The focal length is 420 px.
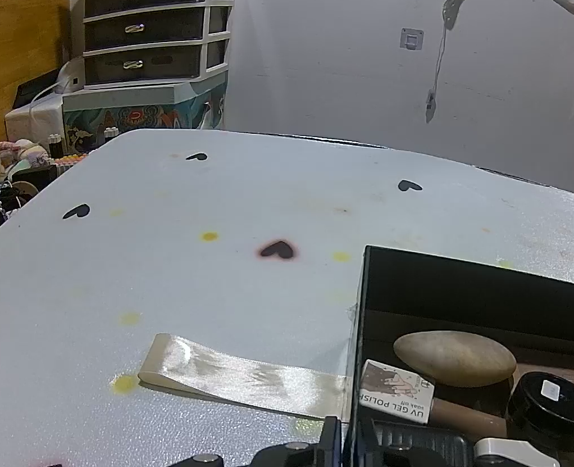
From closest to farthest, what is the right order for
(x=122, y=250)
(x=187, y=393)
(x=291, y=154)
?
1. (x=187, y=393)
2. (x=122, y=250)
3. (x=291, y=154)

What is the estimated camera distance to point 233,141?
21.48 inches

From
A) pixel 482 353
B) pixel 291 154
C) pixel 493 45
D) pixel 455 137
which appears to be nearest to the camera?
pixel 482 353

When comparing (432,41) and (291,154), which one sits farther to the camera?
(432,41)

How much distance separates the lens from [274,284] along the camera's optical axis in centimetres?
29.6

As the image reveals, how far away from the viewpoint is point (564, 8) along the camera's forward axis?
2.586 feet

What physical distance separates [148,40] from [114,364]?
86.5 cm

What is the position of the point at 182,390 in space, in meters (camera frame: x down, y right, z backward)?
(0.083, -0.060, -0.215)

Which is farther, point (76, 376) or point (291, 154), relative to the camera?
point (291, 154)

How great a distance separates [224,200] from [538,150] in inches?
38.07

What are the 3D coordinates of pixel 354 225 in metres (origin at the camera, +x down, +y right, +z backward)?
(-0.007, 0.059, -0.372)

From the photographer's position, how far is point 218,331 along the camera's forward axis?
25.6cm

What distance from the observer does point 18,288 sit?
289mm

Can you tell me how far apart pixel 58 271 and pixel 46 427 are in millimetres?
151

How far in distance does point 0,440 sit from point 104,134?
0.842 metres

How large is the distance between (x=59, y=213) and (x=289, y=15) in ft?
2.786

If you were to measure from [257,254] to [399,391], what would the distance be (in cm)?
17.0

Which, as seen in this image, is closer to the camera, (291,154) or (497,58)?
(291,154)

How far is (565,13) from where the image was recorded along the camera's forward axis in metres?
0.793

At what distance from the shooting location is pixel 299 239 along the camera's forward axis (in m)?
0.348

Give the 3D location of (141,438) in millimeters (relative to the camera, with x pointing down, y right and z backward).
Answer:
(99, -78, -187)

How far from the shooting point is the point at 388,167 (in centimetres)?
49.2

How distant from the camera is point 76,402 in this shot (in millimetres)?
203
